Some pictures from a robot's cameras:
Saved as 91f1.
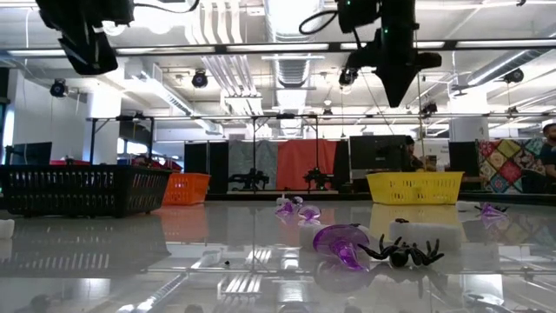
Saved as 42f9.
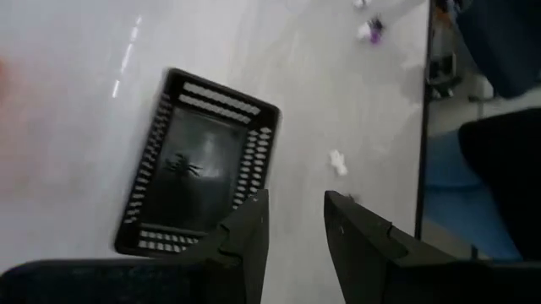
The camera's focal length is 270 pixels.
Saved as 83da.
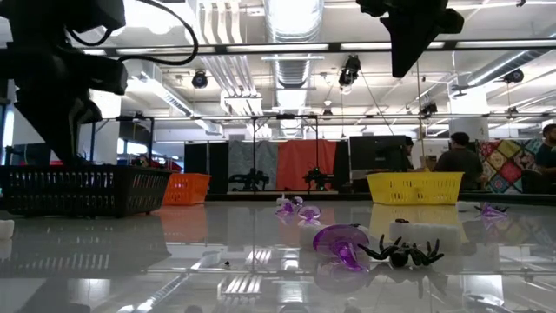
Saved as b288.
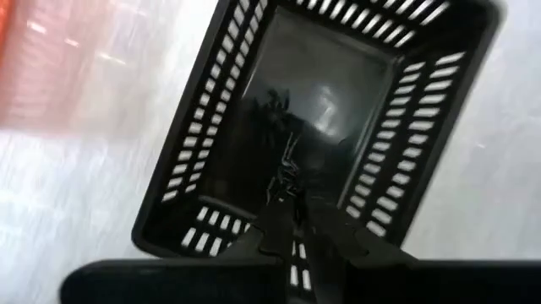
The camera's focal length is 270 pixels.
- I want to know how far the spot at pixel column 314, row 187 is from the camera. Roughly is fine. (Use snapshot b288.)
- 172 millimeters
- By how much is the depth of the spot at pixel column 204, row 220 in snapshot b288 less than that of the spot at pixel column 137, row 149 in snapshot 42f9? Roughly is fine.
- 116 millimeters
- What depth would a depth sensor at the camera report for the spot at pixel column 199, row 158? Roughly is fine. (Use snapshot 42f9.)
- 289 millimeters
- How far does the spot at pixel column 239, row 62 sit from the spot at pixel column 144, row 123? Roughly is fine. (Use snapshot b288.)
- 71 millimeters
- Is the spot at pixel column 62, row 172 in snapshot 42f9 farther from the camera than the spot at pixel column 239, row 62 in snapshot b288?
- yes
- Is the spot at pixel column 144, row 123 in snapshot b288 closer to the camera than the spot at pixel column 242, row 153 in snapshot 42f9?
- yes
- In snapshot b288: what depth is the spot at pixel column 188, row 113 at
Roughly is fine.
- 115 millimeters
